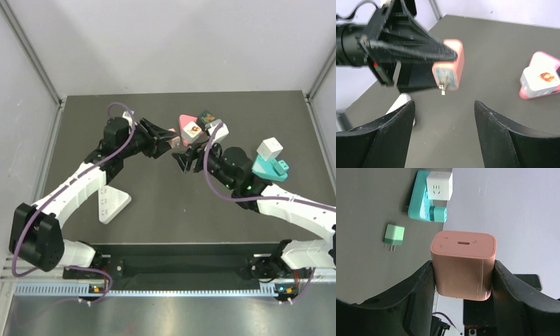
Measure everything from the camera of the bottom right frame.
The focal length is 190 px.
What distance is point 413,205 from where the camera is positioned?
468mm

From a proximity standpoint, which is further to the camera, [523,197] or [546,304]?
[523,197]

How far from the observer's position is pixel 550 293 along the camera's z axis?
0.722 m

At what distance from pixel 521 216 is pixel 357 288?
590 mm

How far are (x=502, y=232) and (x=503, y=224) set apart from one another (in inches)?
1.37

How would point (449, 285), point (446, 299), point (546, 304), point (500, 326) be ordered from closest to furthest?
1. point (546, 304)
2. point (500, 326)
3. point (449, 285)
4. point (446, 299)

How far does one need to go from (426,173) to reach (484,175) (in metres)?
0.319

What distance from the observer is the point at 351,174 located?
1.054 ft

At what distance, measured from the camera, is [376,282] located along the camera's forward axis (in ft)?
1.520

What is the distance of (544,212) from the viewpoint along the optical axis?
67.2 cm

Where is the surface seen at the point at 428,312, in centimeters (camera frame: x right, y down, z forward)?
(-1.2, 3.7, 12.0)

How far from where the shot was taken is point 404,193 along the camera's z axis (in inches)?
18.54

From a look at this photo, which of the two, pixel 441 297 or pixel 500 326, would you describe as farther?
pixel 441 297

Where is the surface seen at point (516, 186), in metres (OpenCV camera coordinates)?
(0.258, -0.248, 0.688)

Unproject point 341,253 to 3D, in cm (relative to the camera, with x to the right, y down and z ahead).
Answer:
(-18.7, 0.2, 34.7)

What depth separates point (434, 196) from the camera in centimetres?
49.9

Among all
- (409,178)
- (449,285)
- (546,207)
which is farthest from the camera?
(546,207)

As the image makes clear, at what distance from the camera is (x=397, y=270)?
1.755 feet

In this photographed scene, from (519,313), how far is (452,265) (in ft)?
0.206

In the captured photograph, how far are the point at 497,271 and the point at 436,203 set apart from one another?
0.580m

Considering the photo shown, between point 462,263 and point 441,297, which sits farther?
point 441,297

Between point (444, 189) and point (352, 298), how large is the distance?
322 mm

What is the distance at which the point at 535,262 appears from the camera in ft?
2.360
